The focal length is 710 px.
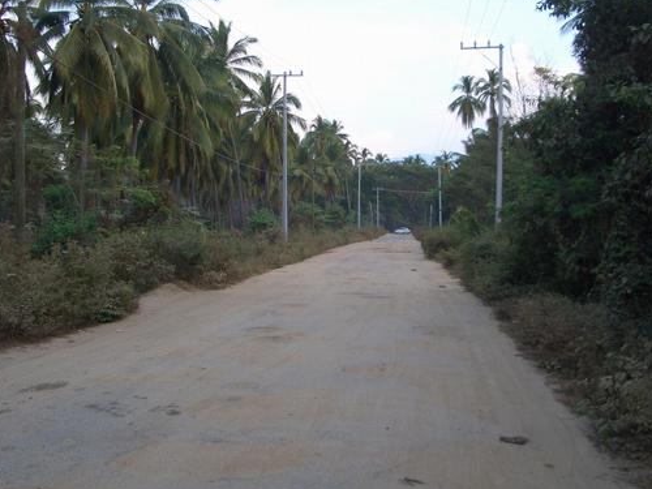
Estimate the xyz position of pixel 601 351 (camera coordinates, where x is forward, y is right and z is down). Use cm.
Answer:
(807, 313, 121)

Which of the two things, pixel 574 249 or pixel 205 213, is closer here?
pixel 574 249

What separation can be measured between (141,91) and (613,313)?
863 inches

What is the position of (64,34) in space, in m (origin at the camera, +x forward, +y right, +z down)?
(24.09, -8.88, -7.13)

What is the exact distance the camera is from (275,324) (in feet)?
40.4

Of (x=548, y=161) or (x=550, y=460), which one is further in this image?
(x=548, y=161)

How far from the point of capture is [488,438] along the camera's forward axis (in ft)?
19.3

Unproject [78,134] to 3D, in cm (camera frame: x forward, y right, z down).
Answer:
(2616, -911, -404)

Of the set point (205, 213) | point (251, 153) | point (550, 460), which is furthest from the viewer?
point (205, 213)

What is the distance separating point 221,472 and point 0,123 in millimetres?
20804

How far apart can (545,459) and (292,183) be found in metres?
63.9

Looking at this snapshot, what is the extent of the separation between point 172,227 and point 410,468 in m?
16.9

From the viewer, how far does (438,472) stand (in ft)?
16.4

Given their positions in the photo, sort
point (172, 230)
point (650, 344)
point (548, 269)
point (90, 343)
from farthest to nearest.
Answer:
point (172, 230), point (548, 269), point (90, 343), point (650, 344)

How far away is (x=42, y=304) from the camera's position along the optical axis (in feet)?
34.1

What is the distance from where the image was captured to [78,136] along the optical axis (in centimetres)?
2622

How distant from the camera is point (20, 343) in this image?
9.77m

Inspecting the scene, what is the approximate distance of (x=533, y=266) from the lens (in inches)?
589

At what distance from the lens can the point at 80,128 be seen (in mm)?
25580

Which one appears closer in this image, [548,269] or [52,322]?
[52,322]

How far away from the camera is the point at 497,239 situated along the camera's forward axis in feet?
66.8

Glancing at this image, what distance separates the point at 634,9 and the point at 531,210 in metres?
4.24

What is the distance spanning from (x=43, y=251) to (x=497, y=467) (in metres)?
14.7
